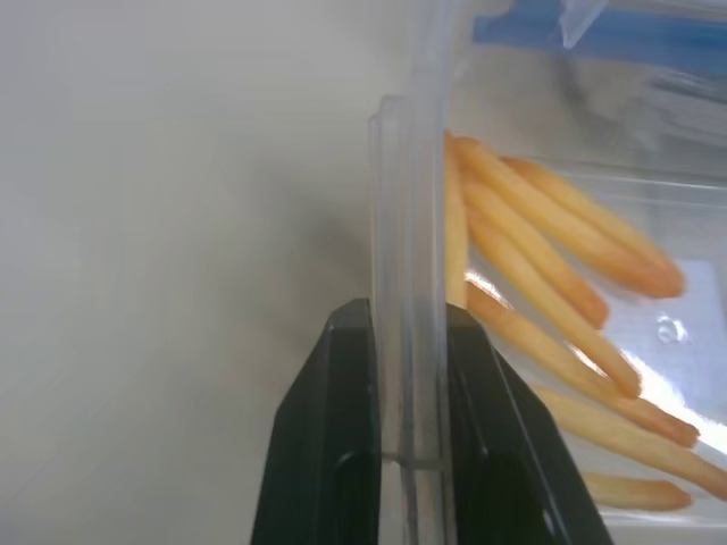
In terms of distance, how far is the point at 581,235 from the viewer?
0.123 meters

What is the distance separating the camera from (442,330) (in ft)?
0.244

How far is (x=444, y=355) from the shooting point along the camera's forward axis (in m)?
0.073

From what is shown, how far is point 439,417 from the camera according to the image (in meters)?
0.081

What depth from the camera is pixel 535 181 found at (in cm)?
12.7

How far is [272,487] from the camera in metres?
0.059

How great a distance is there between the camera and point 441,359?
76 millimetres

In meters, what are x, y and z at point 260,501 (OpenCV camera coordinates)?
(-0.013, 0.030, 0.058)

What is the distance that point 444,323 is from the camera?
0.076m

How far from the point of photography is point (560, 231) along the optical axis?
123 mm
